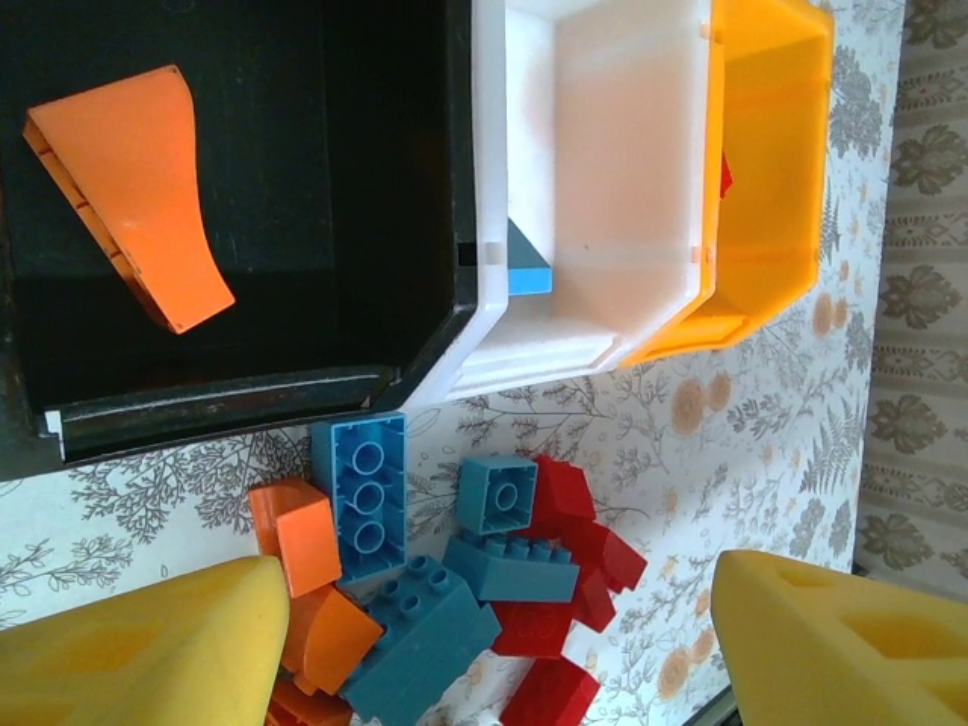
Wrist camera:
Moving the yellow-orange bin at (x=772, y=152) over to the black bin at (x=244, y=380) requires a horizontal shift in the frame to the left.
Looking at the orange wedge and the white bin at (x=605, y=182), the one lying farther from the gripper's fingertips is the white bin.
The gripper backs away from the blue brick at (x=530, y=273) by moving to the left.
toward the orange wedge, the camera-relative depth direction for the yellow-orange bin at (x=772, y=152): closer
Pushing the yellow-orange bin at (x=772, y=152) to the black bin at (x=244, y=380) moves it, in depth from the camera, closer
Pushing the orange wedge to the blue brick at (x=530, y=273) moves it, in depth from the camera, farther
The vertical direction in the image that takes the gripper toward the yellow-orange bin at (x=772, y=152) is up.
